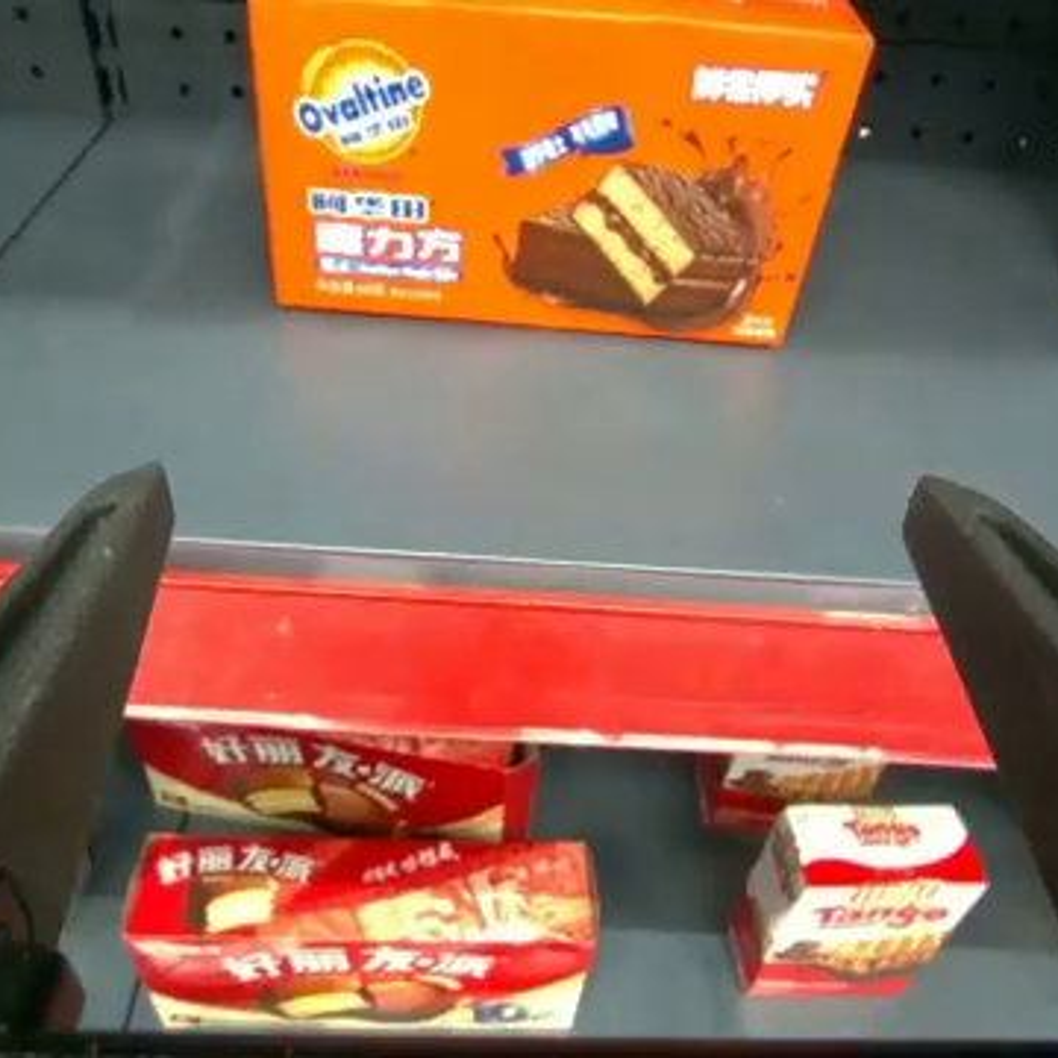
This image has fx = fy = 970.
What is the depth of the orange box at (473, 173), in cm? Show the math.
True span ≈ 18.8 cm
Edges: (265, 173), (833, 173)
Apparent span = 833 - 265 = 568 px
Depth = focal length · true span / apparent span = 970 · 18.8 / 568 = 32.1 cm
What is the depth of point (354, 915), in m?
0.473
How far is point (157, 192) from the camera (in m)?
0.408
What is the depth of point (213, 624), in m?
0.256
